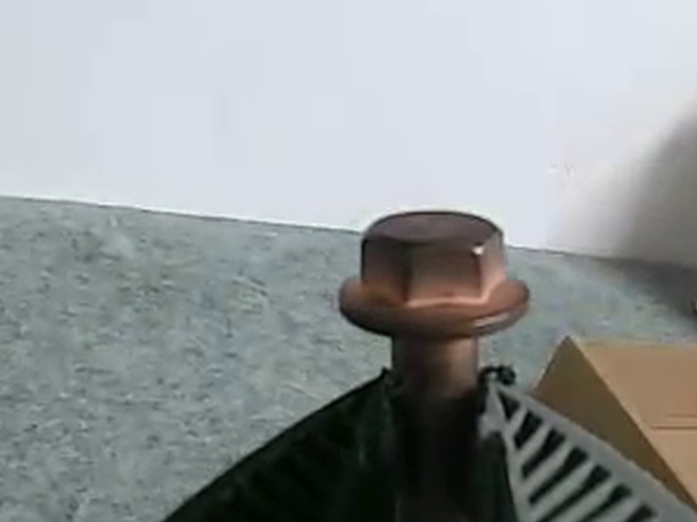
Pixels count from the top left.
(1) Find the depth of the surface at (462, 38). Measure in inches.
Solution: The depth is 20.0 inches.
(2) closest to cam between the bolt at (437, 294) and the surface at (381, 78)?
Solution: The bolt at (437, 294) sits closer.
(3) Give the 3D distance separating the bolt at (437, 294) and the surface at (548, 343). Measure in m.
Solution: Somewhere around 0.419 metres.
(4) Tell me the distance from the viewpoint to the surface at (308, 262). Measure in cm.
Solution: Close to 50.0 centimetres.
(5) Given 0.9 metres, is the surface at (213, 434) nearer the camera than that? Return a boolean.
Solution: true
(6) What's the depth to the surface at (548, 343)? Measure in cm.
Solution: It's roughly 51.9 centimetres from the lens.
